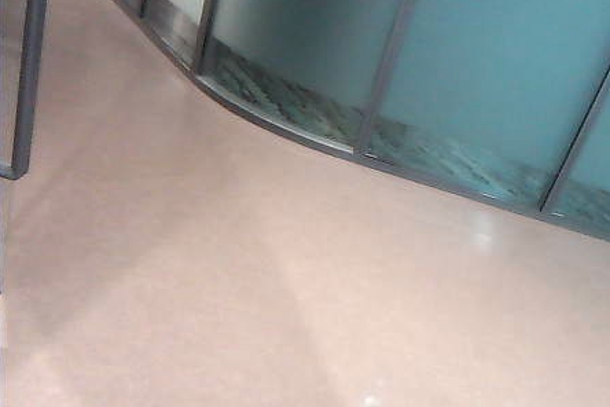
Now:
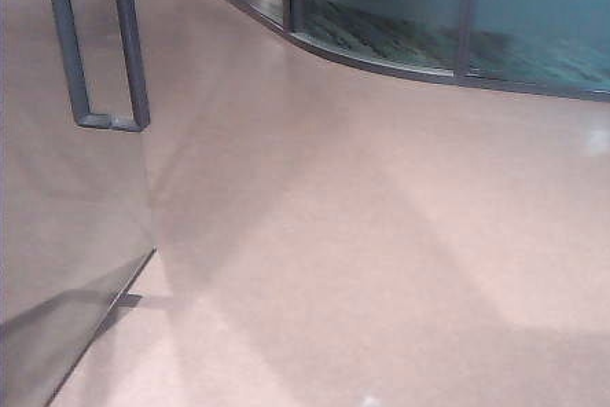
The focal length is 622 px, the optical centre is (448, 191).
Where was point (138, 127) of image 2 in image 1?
[13, 174]
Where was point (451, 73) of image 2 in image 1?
[350, 150]
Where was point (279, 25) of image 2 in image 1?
[186, 64]
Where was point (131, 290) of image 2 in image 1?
out of view
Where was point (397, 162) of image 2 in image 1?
[278, 233]
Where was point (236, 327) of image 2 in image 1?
[70, 393]
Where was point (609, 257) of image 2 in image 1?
[460, 364]
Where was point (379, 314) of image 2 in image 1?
[225, 397]
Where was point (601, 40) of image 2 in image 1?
[494, 147]
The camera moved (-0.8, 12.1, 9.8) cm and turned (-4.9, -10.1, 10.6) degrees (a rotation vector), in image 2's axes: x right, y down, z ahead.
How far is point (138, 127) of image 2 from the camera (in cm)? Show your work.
Match in image 1: (13, 174)
Lens distortion: small
With the camera's turn undone = (13, 174) rotated by (4.9, 10.1, -10.6) degrees = (158, 188)
Parallax in y = 188 - 127 = 61 px
Pixels from centre = 188 - 191 = -3 px
Depth = (focal length * move down - pixels from centre * move ahead) / parallax = (622 * 12.1 - (-3) * 9.8) / 61 = (7526.2 - (-29.4)) / 61 = 7555.6 / 61 = 123.9 cm
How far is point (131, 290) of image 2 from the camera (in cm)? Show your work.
Match in image 1: out of view, so can't triangulate
Estimated depth: about 135.6 cm
